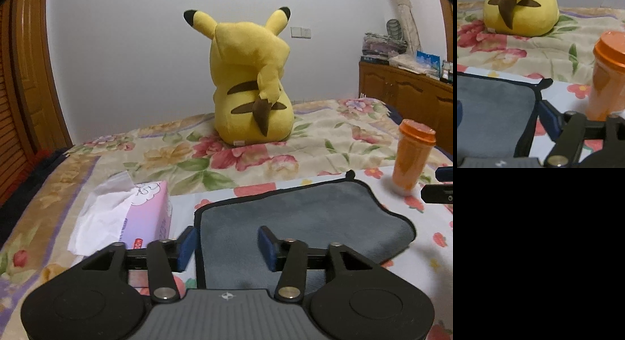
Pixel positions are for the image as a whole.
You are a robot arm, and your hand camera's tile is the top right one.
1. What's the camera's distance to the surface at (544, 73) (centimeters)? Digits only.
43.0
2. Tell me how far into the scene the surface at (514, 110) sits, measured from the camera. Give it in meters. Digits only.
0.294
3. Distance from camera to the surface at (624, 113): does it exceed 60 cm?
Nope.
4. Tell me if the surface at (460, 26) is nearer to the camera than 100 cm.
Yep.
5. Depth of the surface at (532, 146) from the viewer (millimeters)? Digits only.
260
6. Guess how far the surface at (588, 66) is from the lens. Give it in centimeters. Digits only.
46.0
